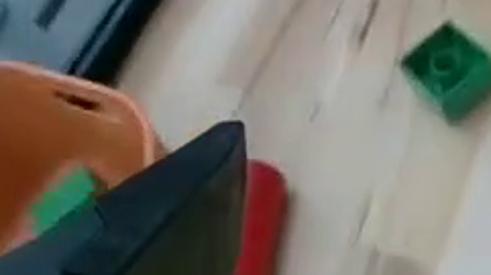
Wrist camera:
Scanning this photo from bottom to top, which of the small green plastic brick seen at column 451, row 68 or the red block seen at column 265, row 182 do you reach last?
The small green plastic brick

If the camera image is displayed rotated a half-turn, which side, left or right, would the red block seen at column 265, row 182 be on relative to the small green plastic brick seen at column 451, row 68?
Right

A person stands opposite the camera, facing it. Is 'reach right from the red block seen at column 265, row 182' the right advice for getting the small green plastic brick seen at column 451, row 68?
No

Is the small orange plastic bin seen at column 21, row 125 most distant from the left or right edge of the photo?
Right

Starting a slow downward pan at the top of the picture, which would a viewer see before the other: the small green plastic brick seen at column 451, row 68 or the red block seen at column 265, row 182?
The small green plastic brick

